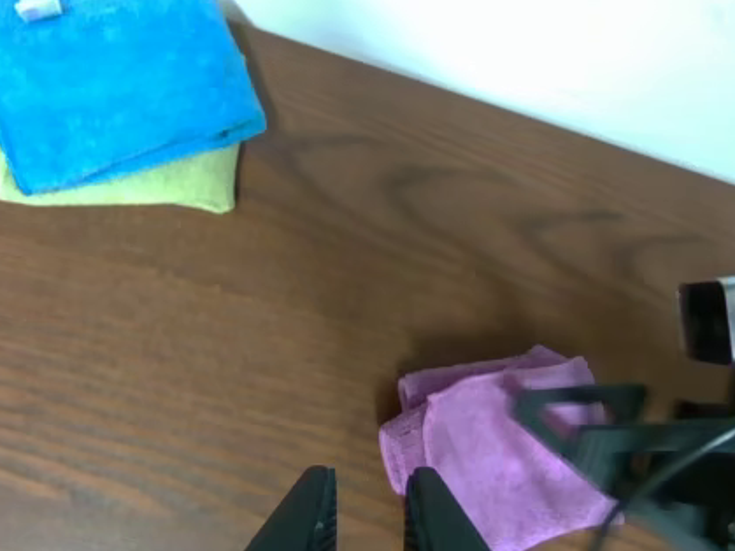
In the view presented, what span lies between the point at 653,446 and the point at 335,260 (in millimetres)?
243

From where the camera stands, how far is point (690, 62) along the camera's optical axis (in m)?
0.445

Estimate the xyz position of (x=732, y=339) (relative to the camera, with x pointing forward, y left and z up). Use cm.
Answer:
(25.1, -16.3, -2.9)

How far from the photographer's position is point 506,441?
0.353m

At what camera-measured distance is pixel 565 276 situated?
1.468 ft

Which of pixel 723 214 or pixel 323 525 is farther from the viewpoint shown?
pixel 723 214

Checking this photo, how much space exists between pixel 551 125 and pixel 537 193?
0.233ft

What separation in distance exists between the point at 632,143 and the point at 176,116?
0.404 meters

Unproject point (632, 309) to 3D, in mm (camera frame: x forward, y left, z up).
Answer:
(454, -212, -28)

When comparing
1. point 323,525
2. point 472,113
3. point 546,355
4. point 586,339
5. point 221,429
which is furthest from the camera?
point 472,113

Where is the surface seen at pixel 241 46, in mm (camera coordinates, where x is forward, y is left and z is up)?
(441, 97, 175)

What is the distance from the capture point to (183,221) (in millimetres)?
385

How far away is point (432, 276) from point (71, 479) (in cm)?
26.5

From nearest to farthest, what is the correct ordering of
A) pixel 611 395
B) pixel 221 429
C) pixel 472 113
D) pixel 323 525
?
pixel 323 525 → pixel 611 395 → pixel 221 429 → pixel 472 113

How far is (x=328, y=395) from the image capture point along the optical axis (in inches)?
14.71

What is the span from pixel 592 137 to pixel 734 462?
353mm

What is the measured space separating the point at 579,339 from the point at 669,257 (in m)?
0.123

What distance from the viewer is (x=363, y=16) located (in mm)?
454

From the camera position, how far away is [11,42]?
0.329m

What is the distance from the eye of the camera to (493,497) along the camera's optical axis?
345mm

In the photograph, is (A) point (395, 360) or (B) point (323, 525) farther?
(A) point (395, 360)

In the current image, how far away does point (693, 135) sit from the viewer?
0.511 metres

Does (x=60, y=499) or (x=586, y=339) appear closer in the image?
(x=60, y=499)
